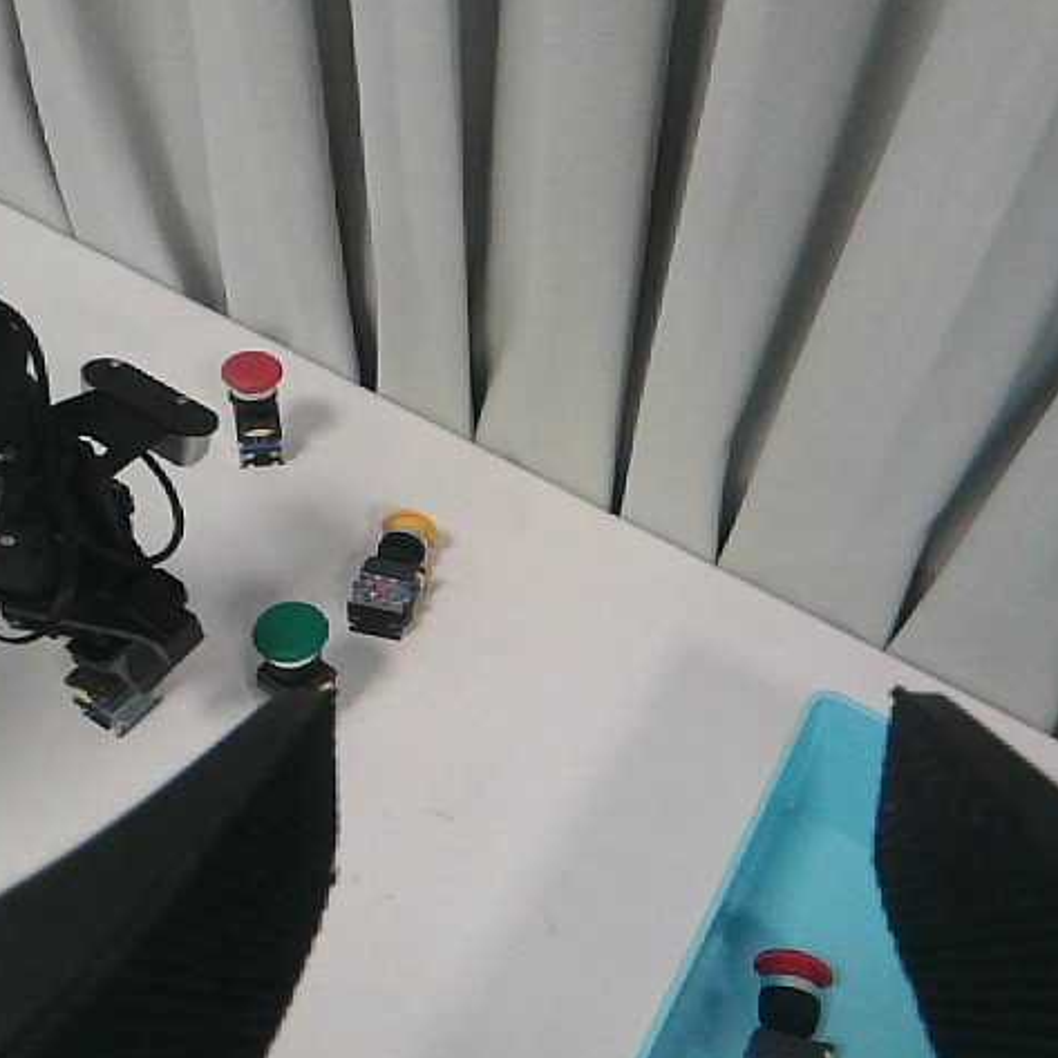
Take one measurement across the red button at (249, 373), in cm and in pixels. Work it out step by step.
Real size ≈ 3.8 cm
Endpoints: (222, 373), (282, 373)
Apparent size = 282 − 222 = 60 px
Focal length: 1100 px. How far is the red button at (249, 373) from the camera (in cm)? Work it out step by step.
Depth = focal length × real size ÷ apparent size = 1100 × 3.8 ÷ 60 = 69.7 cm
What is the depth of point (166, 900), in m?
0.07
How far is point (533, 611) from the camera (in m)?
0.71
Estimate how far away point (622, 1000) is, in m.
0.55
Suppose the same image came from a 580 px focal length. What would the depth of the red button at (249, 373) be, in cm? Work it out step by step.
Depth = focal length × real size ÷ apparent size = 580 × 3.8 ÷ 60 = 36.7 cm
